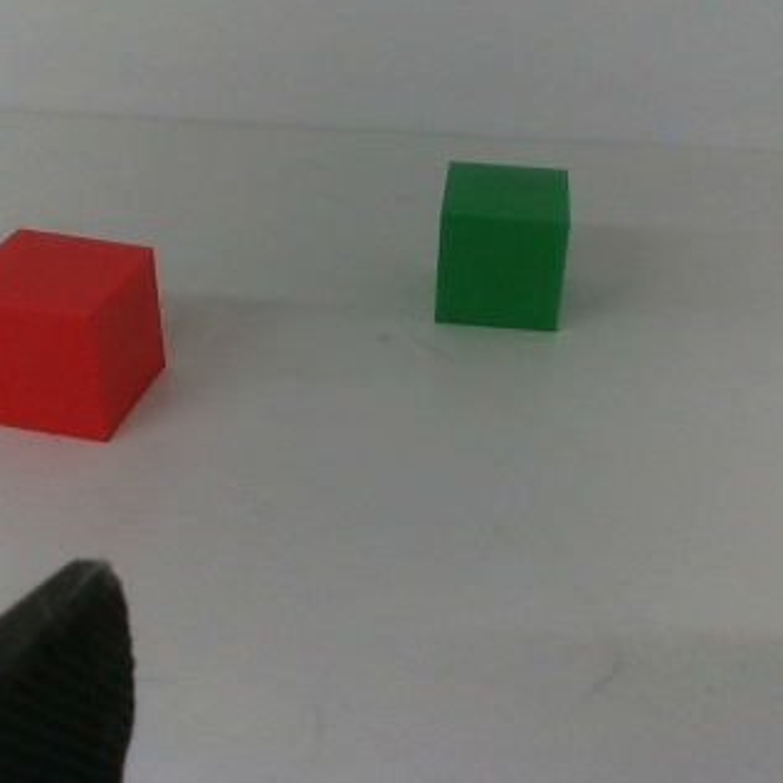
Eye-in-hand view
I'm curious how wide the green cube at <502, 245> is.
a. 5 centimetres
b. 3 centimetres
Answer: a
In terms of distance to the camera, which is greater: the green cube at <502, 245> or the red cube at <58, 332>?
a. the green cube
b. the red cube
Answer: a
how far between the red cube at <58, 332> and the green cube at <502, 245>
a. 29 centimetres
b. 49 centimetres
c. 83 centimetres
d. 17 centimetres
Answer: d
